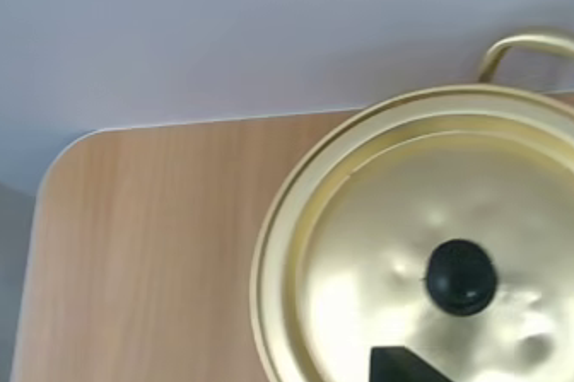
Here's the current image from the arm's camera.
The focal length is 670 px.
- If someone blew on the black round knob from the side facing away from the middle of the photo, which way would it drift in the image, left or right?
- Left
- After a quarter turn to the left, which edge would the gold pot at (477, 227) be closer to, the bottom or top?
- Top
